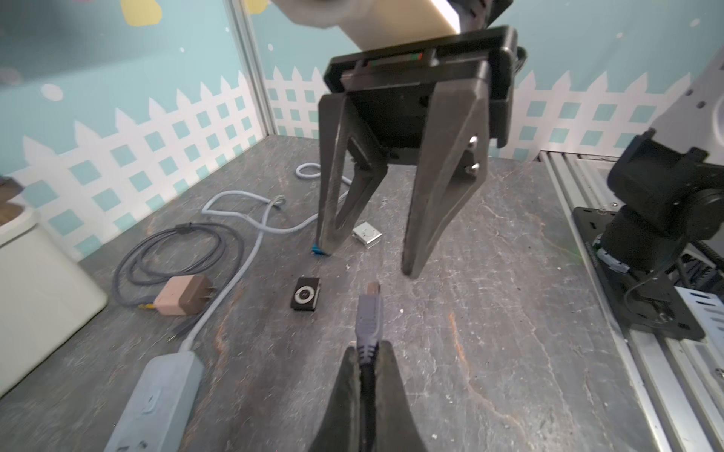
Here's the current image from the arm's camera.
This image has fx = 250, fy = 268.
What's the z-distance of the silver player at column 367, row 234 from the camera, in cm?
38.7 centimeters
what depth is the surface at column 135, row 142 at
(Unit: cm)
47.0 centimeters
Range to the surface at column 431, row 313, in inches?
11.7 inches
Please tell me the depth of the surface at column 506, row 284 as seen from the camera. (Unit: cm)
32.1 centimeters
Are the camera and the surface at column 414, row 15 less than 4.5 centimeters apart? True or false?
false
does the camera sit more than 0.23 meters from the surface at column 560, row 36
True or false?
true
